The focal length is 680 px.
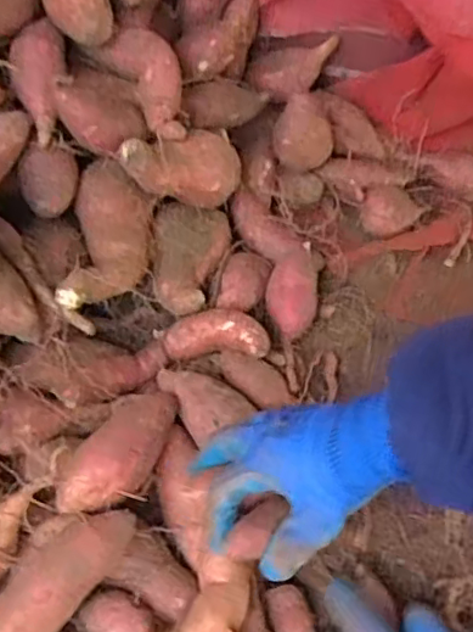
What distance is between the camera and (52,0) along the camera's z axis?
22.98 inches

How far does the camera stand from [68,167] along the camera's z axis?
0.61 meters

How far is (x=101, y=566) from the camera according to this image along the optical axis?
46.2cm

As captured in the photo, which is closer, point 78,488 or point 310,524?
point 310,524

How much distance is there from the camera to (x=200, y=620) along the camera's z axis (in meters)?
0.45

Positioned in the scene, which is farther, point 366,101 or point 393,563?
point 366,101

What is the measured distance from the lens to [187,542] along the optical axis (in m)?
0.52

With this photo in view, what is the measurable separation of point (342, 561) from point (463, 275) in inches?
13.05

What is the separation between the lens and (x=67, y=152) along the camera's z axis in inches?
23.82

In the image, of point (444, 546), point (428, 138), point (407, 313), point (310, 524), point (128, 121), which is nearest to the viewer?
point (310, 524)

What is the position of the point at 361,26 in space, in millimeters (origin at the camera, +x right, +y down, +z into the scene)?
(134, -309, 723)

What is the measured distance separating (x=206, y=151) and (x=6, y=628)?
0.41 m

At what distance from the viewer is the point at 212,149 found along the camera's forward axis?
63.7 centimetres

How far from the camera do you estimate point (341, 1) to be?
706 millimetres

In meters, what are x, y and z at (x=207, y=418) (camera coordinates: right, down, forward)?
(-0.023, 0.083, 0.560)

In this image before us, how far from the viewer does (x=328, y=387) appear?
62.2cm

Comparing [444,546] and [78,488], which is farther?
[444,546]

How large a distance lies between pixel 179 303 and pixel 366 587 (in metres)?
0.28

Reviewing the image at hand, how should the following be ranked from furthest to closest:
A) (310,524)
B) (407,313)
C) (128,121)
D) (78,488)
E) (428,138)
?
1. (428,138)
2. (407,313)
3. (128,121)
4. (78,488)
5. (310,524)

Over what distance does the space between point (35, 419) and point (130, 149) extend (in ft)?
0.78

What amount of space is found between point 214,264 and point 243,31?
251 mm

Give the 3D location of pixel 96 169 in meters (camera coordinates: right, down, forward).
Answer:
(-0.126, -0.133, 0.627)

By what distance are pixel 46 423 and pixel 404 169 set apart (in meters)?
0.48
